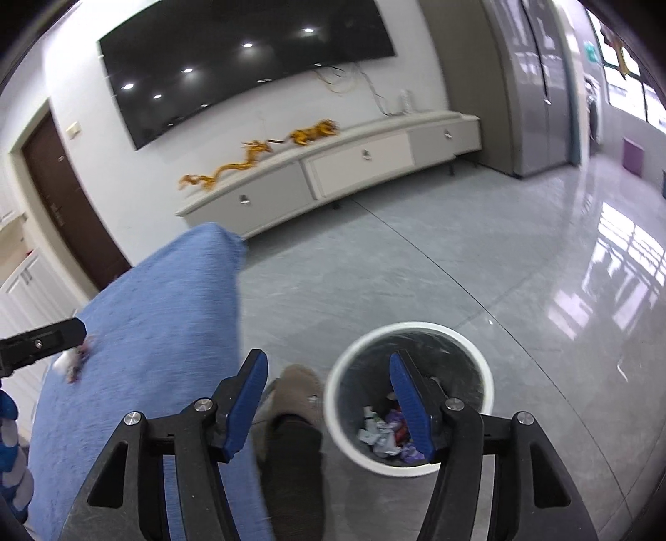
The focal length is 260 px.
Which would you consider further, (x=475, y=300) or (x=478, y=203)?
(x=478, y=203)

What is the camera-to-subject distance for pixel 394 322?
0.756 m

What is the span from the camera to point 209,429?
0.218 ft

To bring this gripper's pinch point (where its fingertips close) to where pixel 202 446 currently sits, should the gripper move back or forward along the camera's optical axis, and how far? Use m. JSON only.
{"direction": "back", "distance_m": 0.073}

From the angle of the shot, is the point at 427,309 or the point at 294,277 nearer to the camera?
the point at 427,309

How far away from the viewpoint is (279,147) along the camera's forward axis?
3.932ft

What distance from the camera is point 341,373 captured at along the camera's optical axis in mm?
392

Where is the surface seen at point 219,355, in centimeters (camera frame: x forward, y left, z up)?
(22.4, 10.4, -6.2)

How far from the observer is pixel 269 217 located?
1.200 meters

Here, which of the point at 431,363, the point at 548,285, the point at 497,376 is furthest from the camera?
the point at 548,285

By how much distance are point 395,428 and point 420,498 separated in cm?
20.1

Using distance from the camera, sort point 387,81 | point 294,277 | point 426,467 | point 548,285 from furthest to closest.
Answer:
1. point 387,81
2. point 294,277
3. point 548,285
4. point 426,467

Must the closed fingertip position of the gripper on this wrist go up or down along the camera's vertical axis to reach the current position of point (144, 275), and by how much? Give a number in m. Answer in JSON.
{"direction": "up", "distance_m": 0.065}

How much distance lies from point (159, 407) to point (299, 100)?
1.495m

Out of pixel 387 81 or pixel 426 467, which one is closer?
pixel 426 467

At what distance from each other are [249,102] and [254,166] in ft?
1.304

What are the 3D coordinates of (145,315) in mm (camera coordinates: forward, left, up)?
(297, 261, -36)

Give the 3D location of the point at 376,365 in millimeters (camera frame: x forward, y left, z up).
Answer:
(445, -86, -137)

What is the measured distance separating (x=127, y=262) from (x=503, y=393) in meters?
2.681

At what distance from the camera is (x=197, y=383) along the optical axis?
189 millimetres

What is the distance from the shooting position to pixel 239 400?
81 mm

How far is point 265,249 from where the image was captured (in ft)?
4.286

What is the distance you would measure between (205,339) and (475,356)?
364 mm

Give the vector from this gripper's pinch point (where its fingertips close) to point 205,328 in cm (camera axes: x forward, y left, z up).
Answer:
(11.1, 12.8, -0.3)

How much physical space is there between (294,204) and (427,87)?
1.262 m

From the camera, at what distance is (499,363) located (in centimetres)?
54.6

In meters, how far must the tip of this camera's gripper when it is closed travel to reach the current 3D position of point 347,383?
0.301
